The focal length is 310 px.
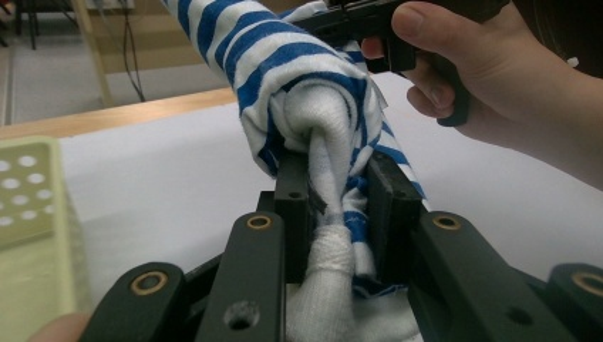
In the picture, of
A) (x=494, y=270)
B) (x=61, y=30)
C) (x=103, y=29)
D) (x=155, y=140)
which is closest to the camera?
(x=494, y=270)

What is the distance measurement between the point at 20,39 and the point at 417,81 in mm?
3581

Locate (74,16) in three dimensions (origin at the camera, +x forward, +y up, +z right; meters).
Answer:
(2.759, 1.394, -2.042)

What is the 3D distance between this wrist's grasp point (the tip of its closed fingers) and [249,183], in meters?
0.236

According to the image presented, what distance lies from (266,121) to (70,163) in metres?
0.340

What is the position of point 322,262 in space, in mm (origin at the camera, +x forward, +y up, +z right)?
(82, -24, 5)

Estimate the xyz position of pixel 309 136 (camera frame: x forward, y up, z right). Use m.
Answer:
(0.096, 0.011, 0.002)

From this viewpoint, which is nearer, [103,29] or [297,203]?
[297,203]

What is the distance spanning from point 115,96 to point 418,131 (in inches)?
74.06

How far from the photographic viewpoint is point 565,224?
0.331 meters

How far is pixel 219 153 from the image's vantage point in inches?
14.84

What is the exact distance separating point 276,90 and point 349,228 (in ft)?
0.155

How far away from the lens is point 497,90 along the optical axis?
0.626 ft

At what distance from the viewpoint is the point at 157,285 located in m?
0.058

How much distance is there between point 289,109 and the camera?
94 mm

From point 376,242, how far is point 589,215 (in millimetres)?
401

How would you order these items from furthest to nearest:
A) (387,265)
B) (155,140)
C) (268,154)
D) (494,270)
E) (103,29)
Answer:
(103,29), (155,140), (268,154), (387,265), (494,270)

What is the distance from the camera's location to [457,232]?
7.0cm

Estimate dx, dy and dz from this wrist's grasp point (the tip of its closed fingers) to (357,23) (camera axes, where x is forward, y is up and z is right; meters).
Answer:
(0.096, 0.102, 0.028)

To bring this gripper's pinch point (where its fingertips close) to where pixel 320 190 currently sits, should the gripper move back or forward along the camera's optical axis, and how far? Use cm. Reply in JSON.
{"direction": "back", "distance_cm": 1.9}

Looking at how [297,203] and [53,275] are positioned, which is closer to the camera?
[297,203]

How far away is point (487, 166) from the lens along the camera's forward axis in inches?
16.19

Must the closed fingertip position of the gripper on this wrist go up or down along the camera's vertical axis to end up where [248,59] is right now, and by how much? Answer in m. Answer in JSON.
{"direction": "up", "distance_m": 0.040}

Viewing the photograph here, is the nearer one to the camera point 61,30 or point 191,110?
point 191,110

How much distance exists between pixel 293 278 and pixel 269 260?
0.024 meters

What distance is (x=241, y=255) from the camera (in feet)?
0.203

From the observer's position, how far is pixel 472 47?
17.9 cm
